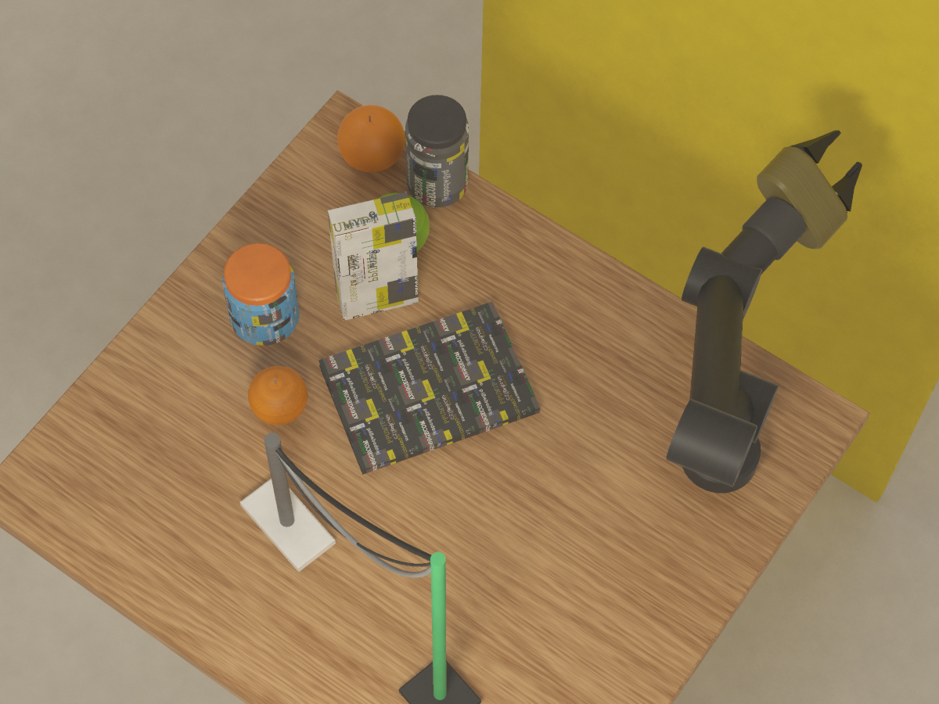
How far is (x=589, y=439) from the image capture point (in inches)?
89.87

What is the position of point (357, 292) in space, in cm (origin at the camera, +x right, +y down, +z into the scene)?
(-12.8, -6.9, 230.0)

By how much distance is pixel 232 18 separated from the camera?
3650 millimetres

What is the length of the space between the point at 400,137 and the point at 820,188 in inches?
19.81

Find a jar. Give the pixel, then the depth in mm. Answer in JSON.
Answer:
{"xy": [260, 294], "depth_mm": 2241}

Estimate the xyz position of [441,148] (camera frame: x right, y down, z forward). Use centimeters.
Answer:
(-3.2, -23.5, 230.7)

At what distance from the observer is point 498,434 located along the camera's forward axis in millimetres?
2285

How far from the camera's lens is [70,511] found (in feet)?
7.337

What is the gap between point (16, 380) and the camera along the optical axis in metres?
3.307

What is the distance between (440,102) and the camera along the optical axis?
2.322 meters

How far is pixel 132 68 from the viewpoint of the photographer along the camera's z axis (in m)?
3.597

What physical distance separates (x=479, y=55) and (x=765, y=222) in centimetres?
142.0

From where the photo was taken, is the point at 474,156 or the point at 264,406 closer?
the point at 264,406

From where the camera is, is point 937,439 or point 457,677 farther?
point 937,439

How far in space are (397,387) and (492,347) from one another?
0.397 ft

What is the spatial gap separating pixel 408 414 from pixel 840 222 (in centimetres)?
55.3

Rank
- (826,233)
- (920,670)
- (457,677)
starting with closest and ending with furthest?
1. (457,677)
2. (826,233)
3. (920,670)

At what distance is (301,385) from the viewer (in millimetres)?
2257
